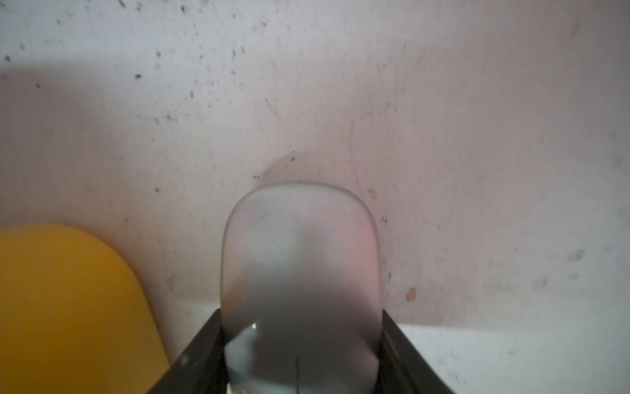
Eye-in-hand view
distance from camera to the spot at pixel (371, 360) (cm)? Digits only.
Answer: 7.9
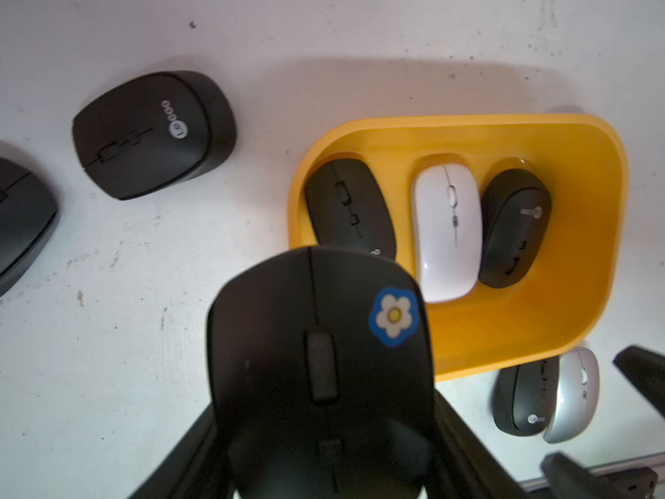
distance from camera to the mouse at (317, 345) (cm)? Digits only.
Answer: 7.2
